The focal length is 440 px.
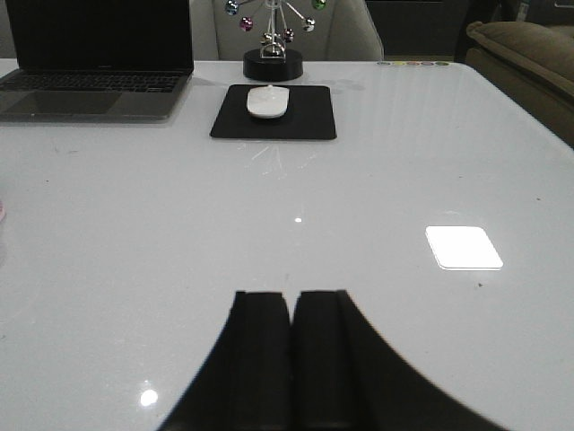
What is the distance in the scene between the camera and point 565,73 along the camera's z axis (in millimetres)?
1130

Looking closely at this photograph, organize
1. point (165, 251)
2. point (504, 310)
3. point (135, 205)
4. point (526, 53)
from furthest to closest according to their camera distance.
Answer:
point (526, 53)
point (135, 205)
point (165, 251)
point (504, 310)

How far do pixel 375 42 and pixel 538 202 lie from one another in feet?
1.813

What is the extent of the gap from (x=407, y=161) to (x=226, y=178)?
212mm

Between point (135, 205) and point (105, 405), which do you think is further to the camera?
point (135, 205)

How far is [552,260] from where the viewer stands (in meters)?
0.372

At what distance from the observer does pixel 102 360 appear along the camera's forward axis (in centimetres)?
28.5

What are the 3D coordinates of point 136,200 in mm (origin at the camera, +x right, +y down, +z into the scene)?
(-147, -4, 442)

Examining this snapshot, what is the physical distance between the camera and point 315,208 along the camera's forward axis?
43.3 cm

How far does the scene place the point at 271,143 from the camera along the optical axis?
0.555m

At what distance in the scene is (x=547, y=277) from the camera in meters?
0.354

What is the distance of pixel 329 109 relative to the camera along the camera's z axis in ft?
2.123

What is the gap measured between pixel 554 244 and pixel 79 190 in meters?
0.454

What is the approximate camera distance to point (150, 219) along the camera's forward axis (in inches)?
16.32

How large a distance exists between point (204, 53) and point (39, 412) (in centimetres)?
82.6

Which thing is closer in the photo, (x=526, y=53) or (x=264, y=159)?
(x=264, y=159)

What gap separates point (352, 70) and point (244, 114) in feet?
0.923

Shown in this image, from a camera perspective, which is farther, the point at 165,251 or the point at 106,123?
the point at 106,123

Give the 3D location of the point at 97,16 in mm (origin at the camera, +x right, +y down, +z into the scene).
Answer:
(-308, -310, 735)

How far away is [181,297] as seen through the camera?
1.087 feet

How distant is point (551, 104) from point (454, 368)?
1.100m

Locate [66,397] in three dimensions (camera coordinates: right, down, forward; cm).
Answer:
(-12.9, 11.4, 26.4)

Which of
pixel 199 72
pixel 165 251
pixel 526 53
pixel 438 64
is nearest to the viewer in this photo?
pixel 165 251
